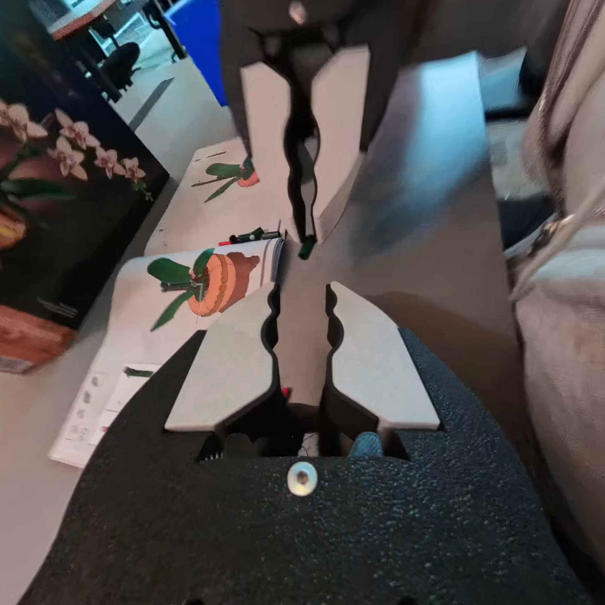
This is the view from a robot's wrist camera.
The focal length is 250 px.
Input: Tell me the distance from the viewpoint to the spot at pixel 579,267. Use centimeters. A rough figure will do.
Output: The spot at pixel 579,267 sits about 10 centimeters away.
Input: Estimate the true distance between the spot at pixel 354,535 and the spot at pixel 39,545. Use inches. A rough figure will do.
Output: About 11 inches, straight-line.
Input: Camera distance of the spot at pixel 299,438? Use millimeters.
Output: Its depth is about 154 millimeters.
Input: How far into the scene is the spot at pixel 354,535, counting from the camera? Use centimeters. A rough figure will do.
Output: 4 centimeters.
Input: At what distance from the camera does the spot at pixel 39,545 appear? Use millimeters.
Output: The depth is 177 millimeters.
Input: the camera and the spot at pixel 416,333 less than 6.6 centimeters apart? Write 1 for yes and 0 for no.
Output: 0
